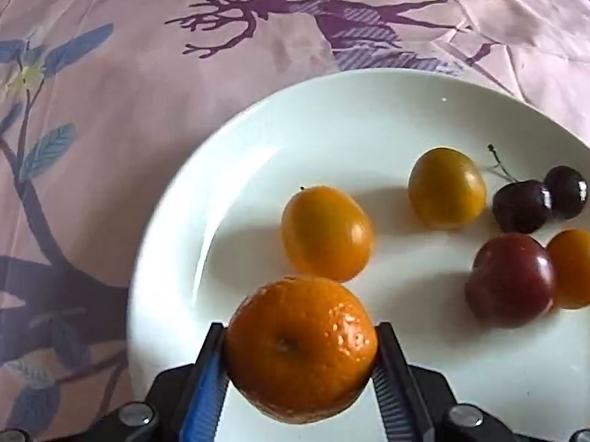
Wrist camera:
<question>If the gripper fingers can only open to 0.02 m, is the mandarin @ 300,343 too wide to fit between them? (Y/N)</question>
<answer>Y</answer>
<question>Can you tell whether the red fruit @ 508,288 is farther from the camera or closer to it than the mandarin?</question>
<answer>Farther</answer>
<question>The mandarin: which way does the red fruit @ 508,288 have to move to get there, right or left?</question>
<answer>Left</answer>
